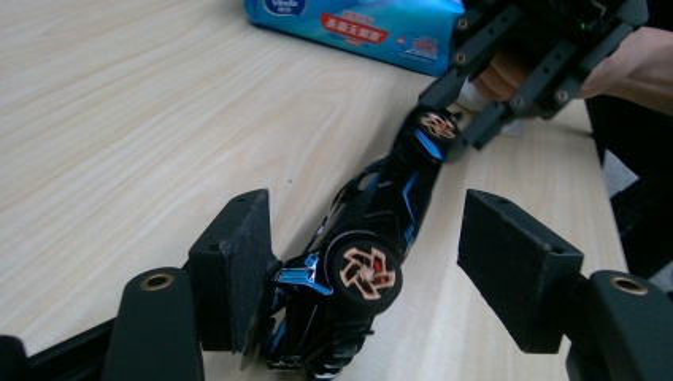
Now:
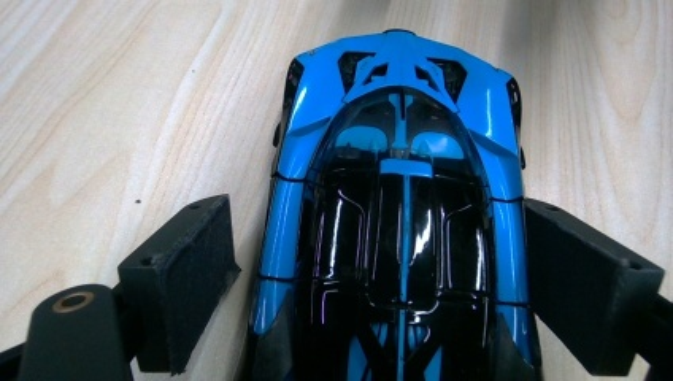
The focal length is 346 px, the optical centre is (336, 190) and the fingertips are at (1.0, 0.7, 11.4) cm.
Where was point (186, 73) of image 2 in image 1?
[317, 131]
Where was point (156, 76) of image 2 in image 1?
[301, 127]
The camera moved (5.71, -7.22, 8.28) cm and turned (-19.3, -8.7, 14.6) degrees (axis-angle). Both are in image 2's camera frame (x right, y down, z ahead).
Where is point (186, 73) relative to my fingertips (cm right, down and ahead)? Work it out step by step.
In image 1: (317, 131)
Lens distortion: small
With the camera's turn undone = (317, 131) rotated by (19.3, 8.7, -14.6) degrees = (338, 0)
Disparity in x = 338 - 186 = 152 px
Pixels from centre = 338 - 336 = 2 px
Depth = (focal length × move right - pixels from centre × move ahead) / disparity = (346 × 5.71 - 2 × 8.28) / 152 = (1975.66 - 16.56) / 152 = 1959.1 / 152 = 12.9 cm
Right of the camera = (x - centre x) × depth / focal length = (186 - 336) × 12.9 / 346 = -5.6 cm
Down from the camera = (y - centre y) × depth / focal length = (73 - 190) × 12.9 / 346 = -4.4 cm
From the fingertips = (right, down, depth) - fingertips = (-5.6, -4.4, 12.9) - (1.0, 0.7, 11.4) = (-6.6, -5.1, 1.5) cm
If I closed now, would that point be between the fingertips? no
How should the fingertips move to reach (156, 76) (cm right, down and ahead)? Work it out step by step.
In image 1: (301, 127)
Lens distortion: small
With the camera's turn undone = (301, 127) rotated by (19.3, 8.7, -14.6) degrees = (320, 1)
Disparity in x = 320 - 156 = 164 px
Pixels from centre = 320 - 336 = -16 px
Depth = (focal length × move right - pixels from centre × move ahead) / disparity = (346 × 5.71 - (-16) × 8.28) / 164 = (1975.66 - (-132.48)) / 164 = 2108.14 / 164 = 12.9 cm
Right of the camera = (x - centre x) × depth / focal length = (156 - 336) × 12.9 / 346 = -6.7 cm
Down from the camera = (y - centre y) × depth / focal length = (76 - 190) × 12.9 / 346 = -4.3 cm
From the fingertips = (right, down, depth) - fingertips = (-6.7, -4.3, 12.9) - (1.0, 0.7, 11.4) = (-7.7, -5.0, 1.5) cm
If I closed now, would that point be between the fingertips? no
